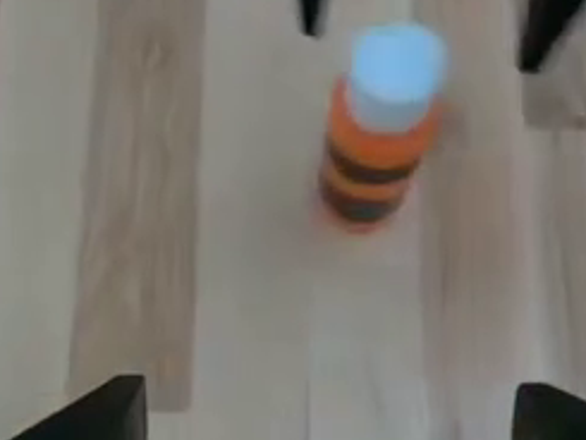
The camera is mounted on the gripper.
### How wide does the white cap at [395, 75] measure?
Somewhere near 2.6 centimeters.

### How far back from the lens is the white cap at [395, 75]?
It's roughly 21.0 centimeters from the lens.

